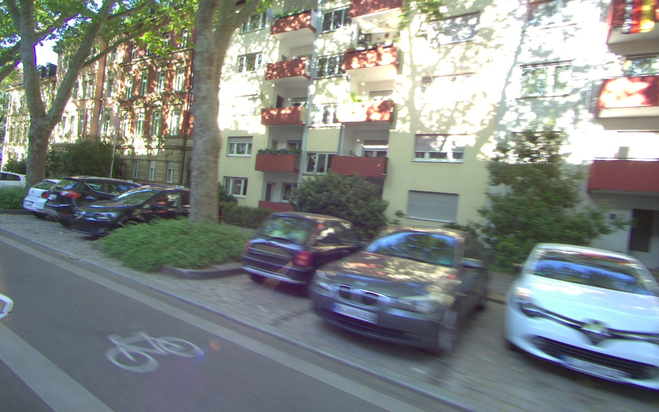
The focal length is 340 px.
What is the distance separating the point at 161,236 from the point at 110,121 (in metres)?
31.8

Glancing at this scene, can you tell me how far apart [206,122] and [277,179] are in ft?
46.9

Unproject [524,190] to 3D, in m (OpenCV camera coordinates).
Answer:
(6.75, -0.84, 11.80)

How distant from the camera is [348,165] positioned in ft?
58.7

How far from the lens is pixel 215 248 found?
7.48 metres

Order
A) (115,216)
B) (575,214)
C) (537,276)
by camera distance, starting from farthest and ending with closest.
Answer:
1. (575,214)
2. (115,216)
3. (537,276)

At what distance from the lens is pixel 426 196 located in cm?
1664

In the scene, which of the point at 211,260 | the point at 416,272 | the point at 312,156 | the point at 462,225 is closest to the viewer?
the point at 416,272

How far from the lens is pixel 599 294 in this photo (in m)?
4.14

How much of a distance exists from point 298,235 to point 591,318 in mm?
5122

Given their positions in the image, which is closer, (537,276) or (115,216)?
(537,276)

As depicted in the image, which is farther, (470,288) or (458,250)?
(458,250)

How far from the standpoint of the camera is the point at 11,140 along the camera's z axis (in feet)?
151

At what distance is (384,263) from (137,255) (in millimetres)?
5057

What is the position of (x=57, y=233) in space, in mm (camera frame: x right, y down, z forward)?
(-7905, 508, 9785)

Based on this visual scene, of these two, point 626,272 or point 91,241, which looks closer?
point 626,272

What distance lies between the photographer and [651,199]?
1228 cm

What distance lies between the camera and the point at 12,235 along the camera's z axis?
352 inches

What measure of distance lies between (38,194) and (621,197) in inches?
829

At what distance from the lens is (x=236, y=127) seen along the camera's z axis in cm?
2340

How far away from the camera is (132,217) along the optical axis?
30.2ft

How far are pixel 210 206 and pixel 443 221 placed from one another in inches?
445

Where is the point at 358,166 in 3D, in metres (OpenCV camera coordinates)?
(1.45, -2.47, 17.59)
